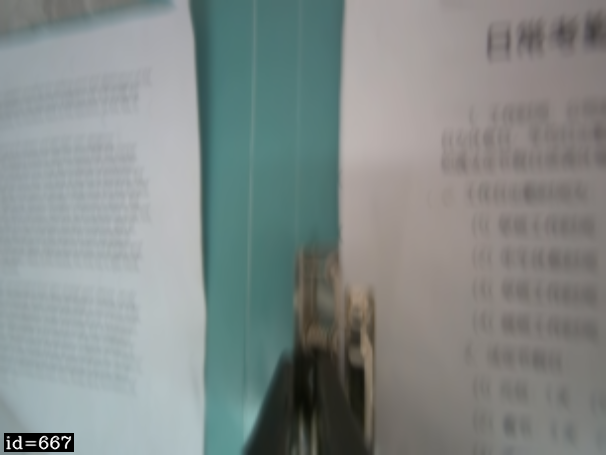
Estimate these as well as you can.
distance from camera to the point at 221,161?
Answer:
107mm.
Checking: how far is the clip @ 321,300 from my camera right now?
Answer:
94mm.
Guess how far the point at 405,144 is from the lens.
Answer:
89mm.
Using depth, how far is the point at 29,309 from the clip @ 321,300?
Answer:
160mm.
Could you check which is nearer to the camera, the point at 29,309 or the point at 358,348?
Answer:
The point at 358,348.
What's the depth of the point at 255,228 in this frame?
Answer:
102mm.
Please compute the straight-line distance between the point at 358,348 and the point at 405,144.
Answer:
69mm.
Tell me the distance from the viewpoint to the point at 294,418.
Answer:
84mm.
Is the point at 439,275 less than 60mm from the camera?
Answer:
No.
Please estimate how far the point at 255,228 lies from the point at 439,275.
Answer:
69mm.
